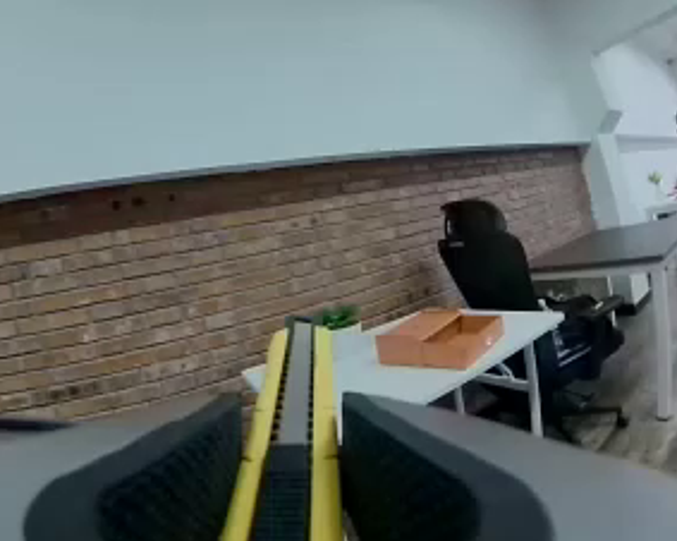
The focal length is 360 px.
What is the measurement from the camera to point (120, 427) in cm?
7.7

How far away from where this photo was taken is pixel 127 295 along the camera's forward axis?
3.586 ft

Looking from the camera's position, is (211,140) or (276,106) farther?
(276,106)

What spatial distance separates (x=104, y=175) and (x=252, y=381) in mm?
788

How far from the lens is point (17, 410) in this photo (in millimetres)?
887

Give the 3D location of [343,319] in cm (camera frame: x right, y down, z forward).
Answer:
(1.5, 14.5, 106.8)

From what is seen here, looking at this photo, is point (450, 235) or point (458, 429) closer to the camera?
point (458, 429)

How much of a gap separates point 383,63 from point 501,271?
1.066m

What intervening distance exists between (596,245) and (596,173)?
114.4 cm

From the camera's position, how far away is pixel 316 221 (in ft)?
4.777

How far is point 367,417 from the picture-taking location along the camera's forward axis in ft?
0.330

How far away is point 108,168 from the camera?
37.82 inches

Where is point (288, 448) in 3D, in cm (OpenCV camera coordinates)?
(-1.5, 5.9, 11.4)

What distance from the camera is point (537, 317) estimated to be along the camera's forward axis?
104.0 centimetres

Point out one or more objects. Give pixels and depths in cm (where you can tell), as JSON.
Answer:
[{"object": "box", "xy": [441, 338]}, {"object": "utility knife", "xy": [276, 530], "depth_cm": 9.2}]

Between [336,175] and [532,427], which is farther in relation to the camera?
[336,175]

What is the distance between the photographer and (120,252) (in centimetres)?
108.5

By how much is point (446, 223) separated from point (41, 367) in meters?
1.557
